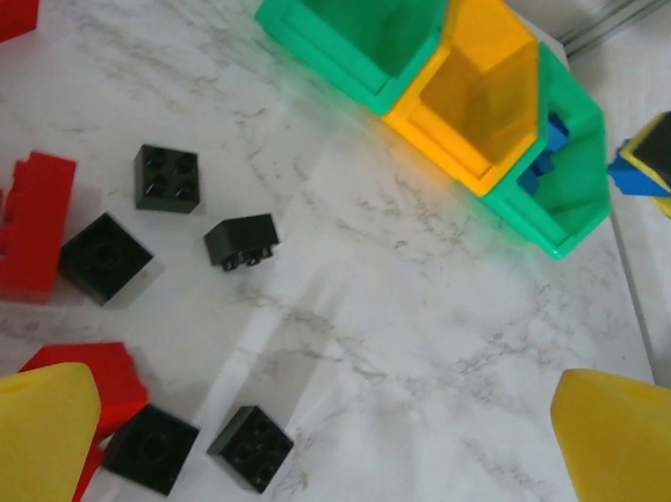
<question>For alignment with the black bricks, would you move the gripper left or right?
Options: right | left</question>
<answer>left</answer>
